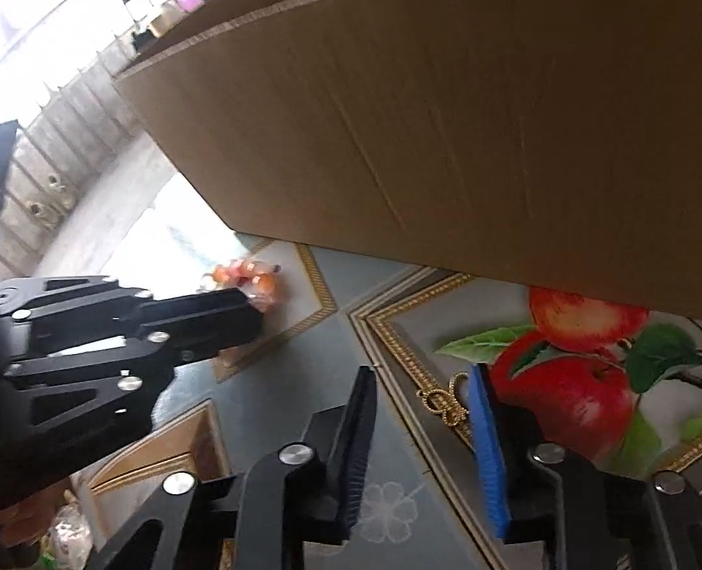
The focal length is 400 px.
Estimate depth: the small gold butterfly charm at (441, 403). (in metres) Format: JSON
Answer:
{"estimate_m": 0.137}
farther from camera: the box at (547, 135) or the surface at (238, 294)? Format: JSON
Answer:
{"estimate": "surface at (238, 294)"}
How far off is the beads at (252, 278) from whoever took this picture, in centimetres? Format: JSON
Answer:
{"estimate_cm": 20.2}
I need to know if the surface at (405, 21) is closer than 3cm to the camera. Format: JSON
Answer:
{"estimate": false}
